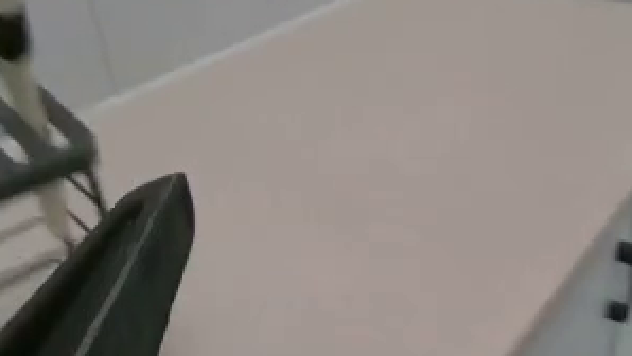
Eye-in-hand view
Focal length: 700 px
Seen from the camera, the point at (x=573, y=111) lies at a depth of 713mm.
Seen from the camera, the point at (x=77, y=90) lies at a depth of 800mm.
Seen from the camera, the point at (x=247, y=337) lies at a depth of 449mm.
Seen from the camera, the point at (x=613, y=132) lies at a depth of 666mm.
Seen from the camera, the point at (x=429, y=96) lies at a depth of 777mm.
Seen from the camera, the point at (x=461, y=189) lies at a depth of 591mm.
